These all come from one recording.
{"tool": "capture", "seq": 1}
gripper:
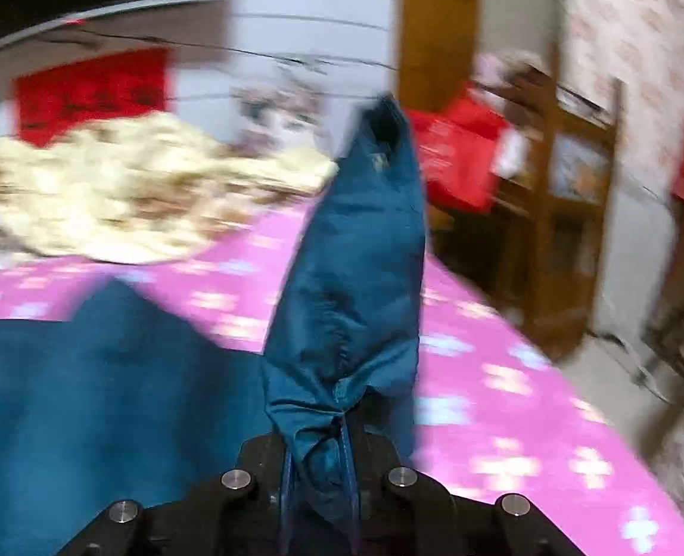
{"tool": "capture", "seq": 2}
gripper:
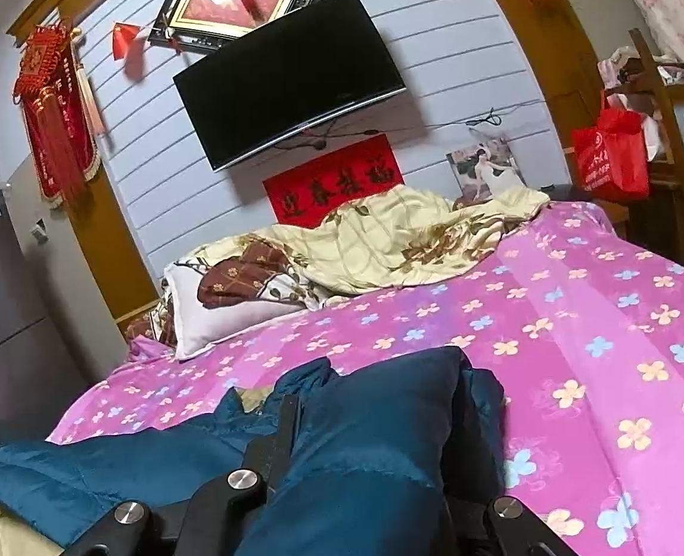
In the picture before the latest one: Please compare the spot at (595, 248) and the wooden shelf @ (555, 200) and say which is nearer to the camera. The wooden shelf @ (555, 200)
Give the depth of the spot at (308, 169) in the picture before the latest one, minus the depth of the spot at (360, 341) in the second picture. 12.6 cm
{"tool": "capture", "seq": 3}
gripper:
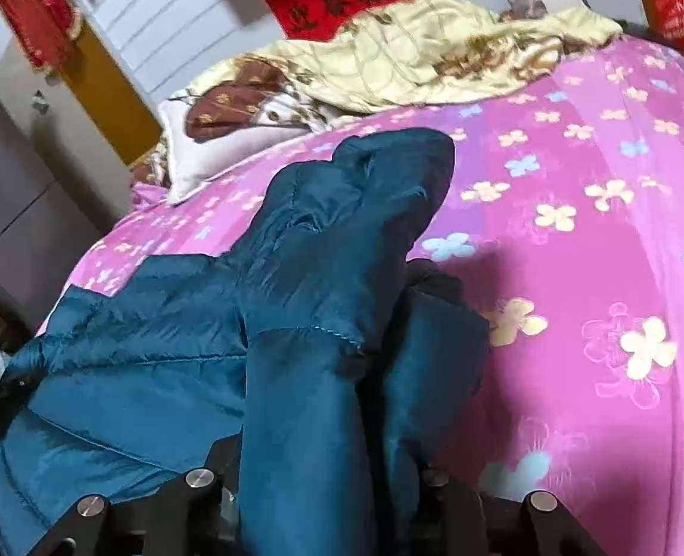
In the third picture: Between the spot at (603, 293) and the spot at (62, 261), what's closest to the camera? The spot at (603, 293)
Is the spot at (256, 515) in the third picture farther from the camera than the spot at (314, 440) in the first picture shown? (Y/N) N
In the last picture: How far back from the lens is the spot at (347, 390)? About 8.3 cm
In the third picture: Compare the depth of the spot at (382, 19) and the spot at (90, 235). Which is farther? The spot at (90, 235)
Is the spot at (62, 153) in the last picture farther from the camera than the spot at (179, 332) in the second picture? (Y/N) Y
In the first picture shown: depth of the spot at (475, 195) About 88.0 cm
